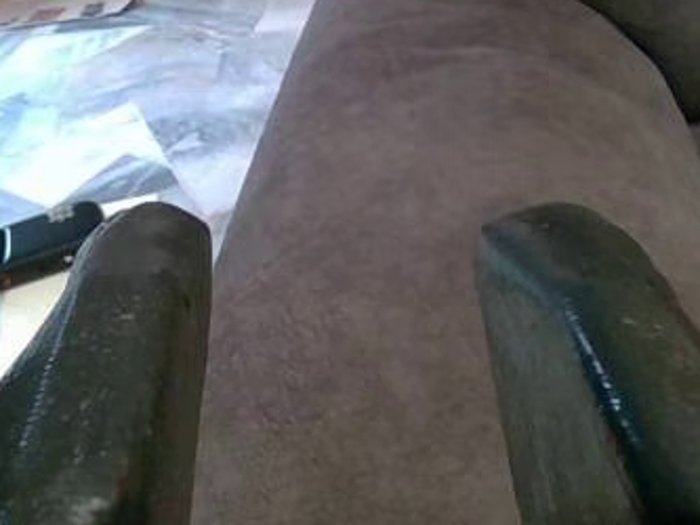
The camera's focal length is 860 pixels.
### Pick the nearer of pixel 328,278 and pixel 179,106.
pixel 328,278

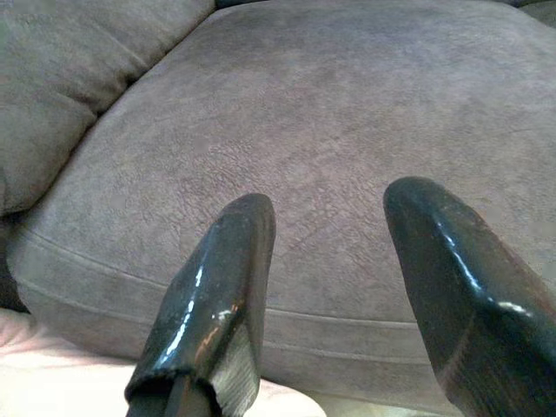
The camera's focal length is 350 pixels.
### Pick the nearer of pixel 128,356 and pixel 482,175.
pixel 482,175

